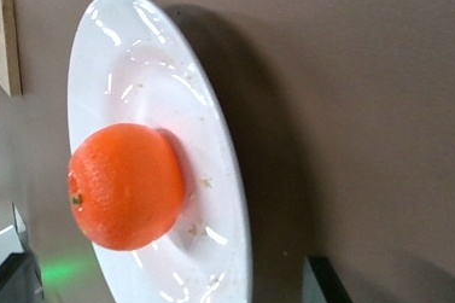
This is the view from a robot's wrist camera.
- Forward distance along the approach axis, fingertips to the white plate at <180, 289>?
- 11.5 centimetres
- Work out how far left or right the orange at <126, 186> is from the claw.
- left: 3.0 centimetres
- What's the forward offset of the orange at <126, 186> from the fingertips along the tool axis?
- 9.0 centimetres
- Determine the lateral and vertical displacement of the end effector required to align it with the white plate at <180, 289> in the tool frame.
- left: 0.2 centimetres, then down: 7.2 centimetres
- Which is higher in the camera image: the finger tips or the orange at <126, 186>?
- the orange at <126, 186>
